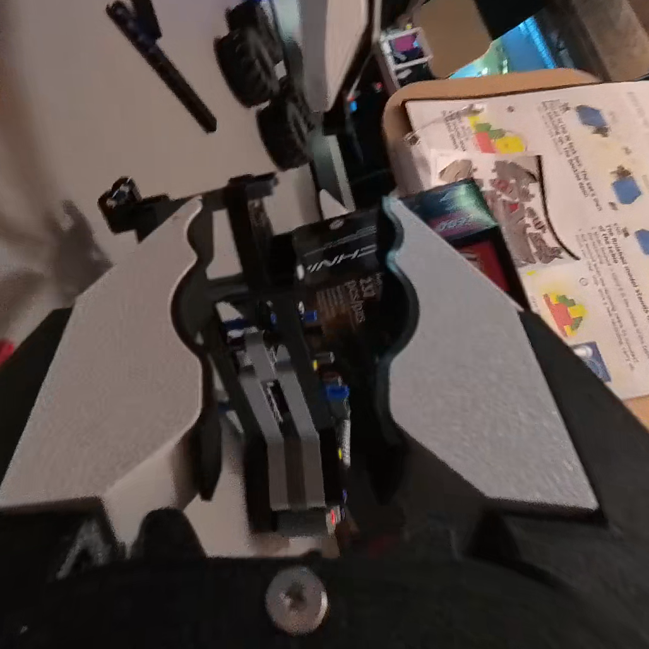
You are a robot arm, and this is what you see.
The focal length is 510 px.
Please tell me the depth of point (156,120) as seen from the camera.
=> ~9.2 inches
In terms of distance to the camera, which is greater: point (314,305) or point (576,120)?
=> point (576,120)
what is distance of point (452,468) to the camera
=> ~2.8 inches
